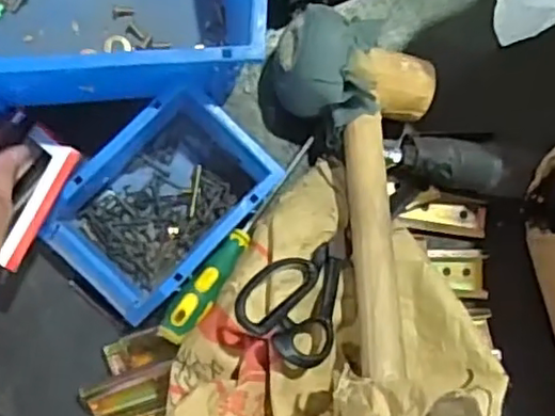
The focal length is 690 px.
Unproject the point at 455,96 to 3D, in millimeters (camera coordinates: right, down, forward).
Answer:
(242, -152, 949)

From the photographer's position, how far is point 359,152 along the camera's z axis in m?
0.570

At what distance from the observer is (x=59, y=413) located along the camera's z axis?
24.04 inches

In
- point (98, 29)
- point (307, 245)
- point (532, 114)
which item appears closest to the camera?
point (307, 245)

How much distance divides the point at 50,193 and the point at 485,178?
1.223 ft

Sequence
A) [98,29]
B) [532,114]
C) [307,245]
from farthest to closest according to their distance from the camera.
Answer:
[532,114]
[98,29]
[307,245]

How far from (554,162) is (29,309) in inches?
18.87

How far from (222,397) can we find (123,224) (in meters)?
0.194

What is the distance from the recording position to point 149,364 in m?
0.619

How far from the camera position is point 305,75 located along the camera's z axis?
0.583 metres

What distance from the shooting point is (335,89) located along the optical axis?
22.96 inches

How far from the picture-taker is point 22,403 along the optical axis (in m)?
0.609

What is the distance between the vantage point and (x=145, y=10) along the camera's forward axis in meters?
0.639

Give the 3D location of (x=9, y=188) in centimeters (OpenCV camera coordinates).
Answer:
(-20.9, -1.5, 52.8)

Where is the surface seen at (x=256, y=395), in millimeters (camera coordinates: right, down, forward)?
(-16, 142, 521)

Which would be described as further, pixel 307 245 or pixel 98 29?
pixel 98 29

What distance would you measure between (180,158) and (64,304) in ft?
0.554

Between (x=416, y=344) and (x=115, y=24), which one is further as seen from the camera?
(x=115, y=24)

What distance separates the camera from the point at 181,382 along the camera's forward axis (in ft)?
1.844

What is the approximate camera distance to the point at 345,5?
0.670 m

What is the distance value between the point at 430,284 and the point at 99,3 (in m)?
0.389

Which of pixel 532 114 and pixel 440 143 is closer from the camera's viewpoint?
pixel 440 143

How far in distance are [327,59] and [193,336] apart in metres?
0.256
